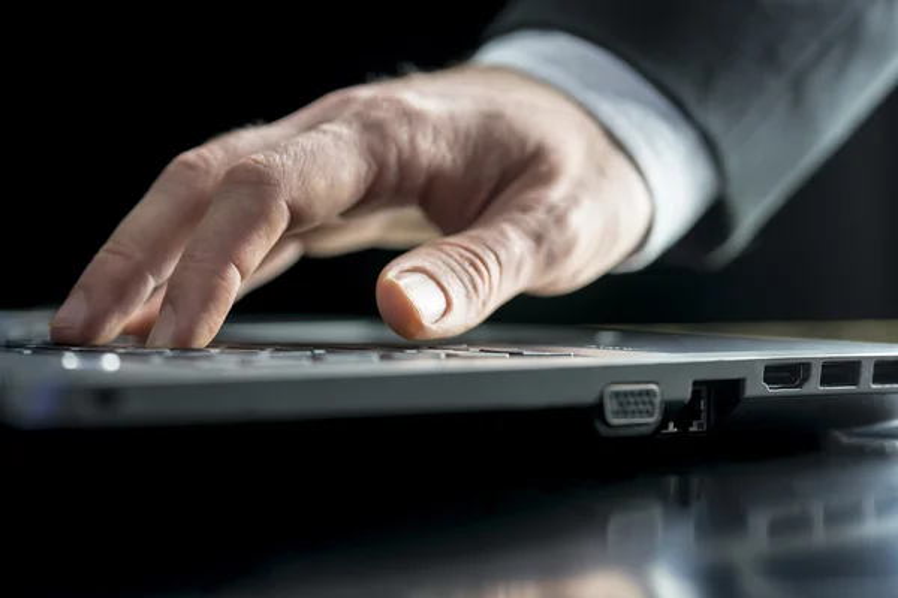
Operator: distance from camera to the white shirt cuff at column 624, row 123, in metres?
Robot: Around 0.601 m.
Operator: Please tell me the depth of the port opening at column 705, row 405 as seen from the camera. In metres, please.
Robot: Around 0.376 m.
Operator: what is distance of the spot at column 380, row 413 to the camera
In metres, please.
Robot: Around 0.332 m.
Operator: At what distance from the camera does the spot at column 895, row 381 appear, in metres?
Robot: Around 0.393 m.
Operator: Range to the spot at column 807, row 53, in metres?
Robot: Around 0.615 m.
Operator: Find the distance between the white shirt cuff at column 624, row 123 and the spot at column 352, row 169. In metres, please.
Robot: Around 0.126 m.
